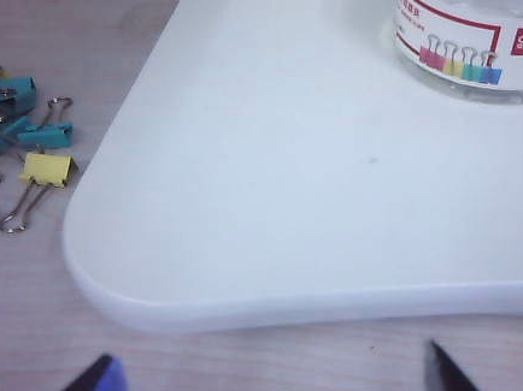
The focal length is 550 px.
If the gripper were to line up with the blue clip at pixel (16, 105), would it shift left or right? left
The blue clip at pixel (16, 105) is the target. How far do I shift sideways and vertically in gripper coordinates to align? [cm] left by 18.1, down by 6.1
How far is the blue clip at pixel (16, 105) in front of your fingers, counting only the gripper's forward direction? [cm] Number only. 23.9
